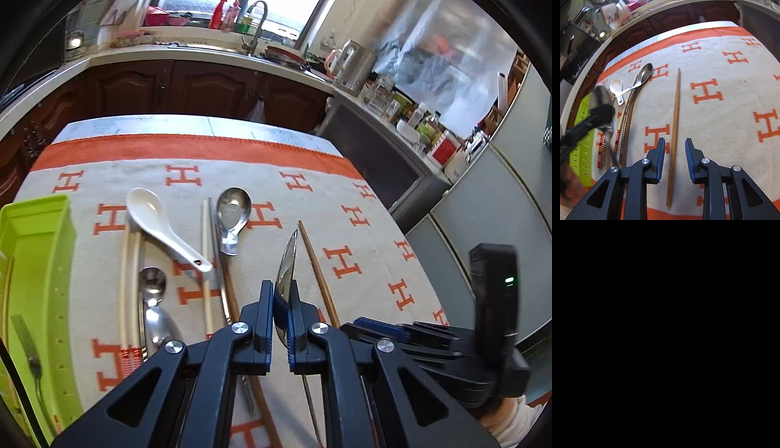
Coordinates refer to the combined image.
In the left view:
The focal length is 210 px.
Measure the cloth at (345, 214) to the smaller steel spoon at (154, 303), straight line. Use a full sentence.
Taking depth into account, the cloth at (345, 214) and the smaller steel spoon at (154, 303) are 0.298 meters apart.

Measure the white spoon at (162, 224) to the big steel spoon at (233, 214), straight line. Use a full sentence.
Taking depth into account, the white spoon at (162, 224) and the big steel spoon at (233, 214) are 0.083 meters apart.

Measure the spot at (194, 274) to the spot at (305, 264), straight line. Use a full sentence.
Taking depth into account, the spot at (194, 274) and the spot at (305, 264) are 0.122 meters apart.

